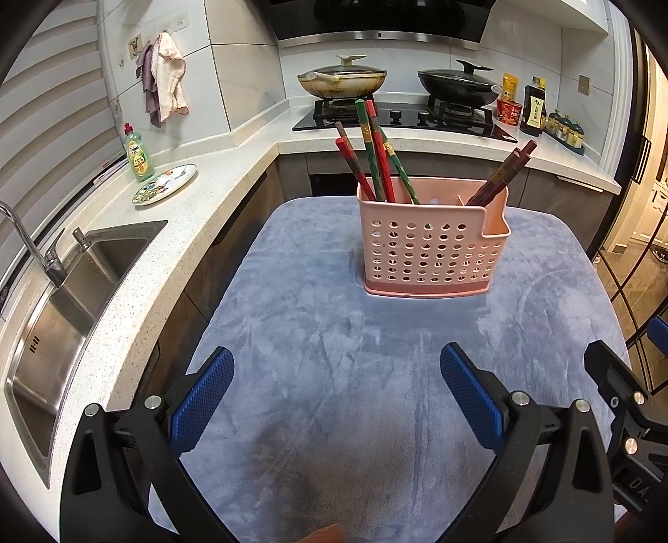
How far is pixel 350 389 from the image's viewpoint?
0.858ft

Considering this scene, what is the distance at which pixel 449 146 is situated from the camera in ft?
1.971

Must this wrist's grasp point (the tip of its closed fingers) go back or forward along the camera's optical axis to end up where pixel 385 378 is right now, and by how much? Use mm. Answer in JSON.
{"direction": "forward", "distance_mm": 134}

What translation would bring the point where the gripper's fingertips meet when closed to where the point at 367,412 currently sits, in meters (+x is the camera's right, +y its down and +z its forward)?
(0.034, 0.115, 0.110)

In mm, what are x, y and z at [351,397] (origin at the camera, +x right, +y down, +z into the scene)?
(18, 137, 254)

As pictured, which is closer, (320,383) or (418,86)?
(320,383)

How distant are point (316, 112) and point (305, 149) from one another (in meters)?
0.252

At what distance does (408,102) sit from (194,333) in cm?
120.1

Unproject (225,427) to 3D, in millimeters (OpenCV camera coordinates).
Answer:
(-126, 180, 237)

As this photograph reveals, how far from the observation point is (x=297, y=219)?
1.616 ft

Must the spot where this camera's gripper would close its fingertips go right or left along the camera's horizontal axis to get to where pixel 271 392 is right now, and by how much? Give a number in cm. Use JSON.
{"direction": "left", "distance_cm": 7.3}

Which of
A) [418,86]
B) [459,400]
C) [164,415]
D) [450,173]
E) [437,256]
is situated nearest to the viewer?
[164,415]

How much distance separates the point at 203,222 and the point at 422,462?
1.533 ft

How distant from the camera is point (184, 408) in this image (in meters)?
0.065

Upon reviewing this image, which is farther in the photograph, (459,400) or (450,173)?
(450,173)

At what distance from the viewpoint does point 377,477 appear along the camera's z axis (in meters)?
0.189

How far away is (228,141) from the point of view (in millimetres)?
667

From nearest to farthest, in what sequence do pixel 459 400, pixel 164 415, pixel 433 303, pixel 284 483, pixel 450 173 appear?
pixel 164 415 < pixel 459 400 < pixel 284 483 < pixel 433 303 < pixel 450 173

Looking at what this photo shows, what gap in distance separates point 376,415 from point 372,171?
259 millimetres

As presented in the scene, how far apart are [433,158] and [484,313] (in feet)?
1.691

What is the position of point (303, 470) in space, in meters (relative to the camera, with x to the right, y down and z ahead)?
(-0.032, 0.202, 0.201)

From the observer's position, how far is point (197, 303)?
41.0 centimetres

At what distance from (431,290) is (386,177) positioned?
15.8 cm

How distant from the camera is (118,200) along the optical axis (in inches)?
23.65

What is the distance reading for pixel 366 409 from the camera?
0.243 m

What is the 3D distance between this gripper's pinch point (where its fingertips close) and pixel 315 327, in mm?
197

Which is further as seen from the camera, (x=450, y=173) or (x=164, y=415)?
(x=450, y=173)
